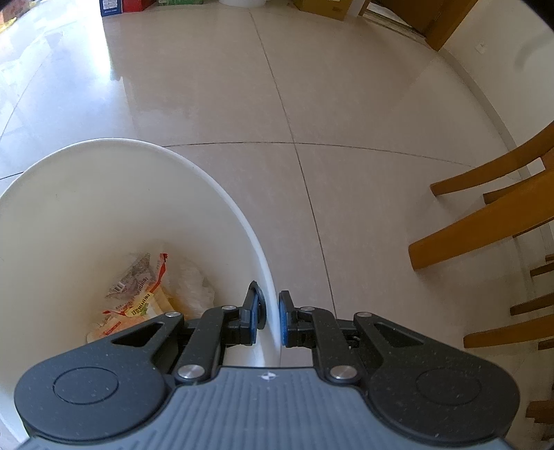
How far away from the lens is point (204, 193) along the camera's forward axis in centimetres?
15.0

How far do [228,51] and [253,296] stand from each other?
2.471ft

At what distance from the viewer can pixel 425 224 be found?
54.6cm

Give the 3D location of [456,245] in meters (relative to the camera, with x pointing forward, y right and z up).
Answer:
(0.386, 0.336, -0.012)

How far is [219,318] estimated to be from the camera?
0.299 feet

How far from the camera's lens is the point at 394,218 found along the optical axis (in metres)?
0.522

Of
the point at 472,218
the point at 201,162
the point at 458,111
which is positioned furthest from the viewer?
the point at 458,111

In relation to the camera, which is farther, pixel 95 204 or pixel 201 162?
pixel 201 162

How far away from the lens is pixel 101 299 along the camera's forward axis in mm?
240

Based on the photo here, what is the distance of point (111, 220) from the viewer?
19.2 cm

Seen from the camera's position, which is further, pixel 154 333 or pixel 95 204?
pixel 95 204

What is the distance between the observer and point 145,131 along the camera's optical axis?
44.6cm

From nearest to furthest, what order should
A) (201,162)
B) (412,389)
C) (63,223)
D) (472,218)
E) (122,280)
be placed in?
(412,389), (63,223), (122,280), (472,218), (201,162)

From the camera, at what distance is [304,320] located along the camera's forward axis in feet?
0.336

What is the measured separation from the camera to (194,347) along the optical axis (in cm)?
6.8

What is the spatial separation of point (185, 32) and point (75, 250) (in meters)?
0.805

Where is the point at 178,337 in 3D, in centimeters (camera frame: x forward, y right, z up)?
(7.9, -3.2, -3.4)

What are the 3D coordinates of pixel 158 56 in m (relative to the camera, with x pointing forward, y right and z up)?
(0.537, -0.322, 0.513)

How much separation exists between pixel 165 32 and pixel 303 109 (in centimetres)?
56.2

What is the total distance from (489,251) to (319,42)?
36.79 inches

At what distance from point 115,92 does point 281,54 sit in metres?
0.492

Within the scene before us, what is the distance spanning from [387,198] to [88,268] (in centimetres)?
56.5

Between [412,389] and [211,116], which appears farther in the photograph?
[211,116]
